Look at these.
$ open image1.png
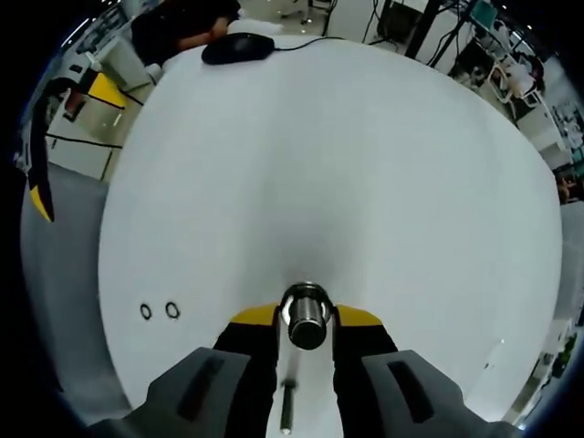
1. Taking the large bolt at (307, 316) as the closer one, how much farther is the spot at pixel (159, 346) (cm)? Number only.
4.6
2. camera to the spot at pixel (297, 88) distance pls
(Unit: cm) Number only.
17.6
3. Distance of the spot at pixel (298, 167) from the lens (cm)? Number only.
16.2
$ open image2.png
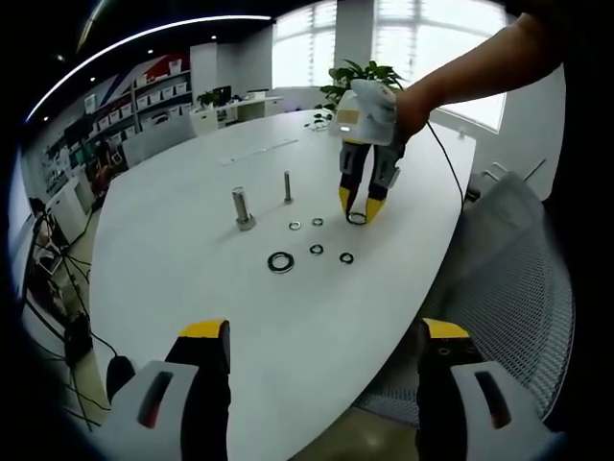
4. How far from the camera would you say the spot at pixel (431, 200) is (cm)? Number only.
39.7
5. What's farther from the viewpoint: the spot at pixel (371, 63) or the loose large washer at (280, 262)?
spot at pixel (371, 63)
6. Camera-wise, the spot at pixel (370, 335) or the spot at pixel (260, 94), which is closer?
spot at pixel (370, 335)
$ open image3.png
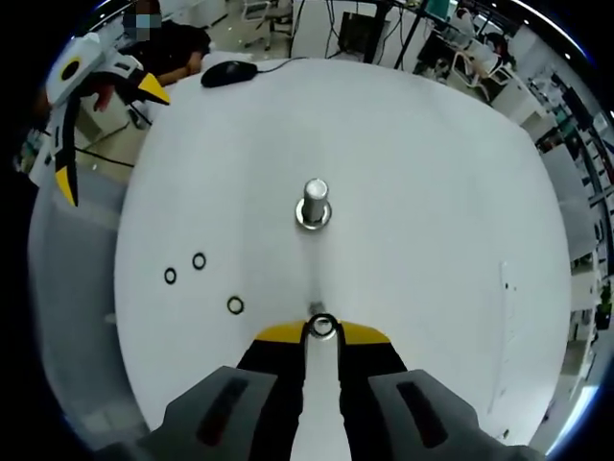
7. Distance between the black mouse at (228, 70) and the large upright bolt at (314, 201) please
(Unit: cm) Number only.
31.8
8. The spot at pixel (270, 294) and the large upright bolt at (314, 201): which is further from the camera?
spot at pixel (270, 294)
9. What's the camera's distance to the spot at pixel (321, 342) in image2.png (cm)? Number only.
18.5
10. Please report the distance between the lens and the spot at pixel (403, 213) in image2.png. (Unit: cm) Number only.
35.3
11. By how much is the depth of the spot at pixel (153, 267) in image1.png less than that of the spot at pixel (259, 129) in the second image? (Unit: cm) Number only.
67.8
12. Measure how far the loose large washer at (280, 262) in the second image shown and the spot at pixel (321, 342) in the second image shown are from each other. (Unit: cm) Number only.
11.8
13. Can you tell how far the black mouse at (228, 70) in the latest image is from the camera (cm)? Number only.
24.7
